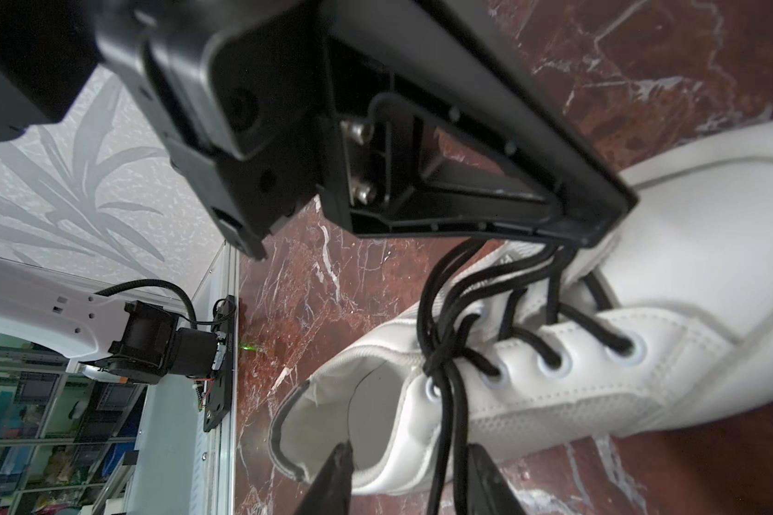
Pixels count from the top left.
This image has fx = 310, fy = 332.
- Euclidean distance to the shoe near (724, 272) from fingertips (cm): 10.2
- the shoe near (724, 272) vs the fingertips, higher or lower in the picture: higher
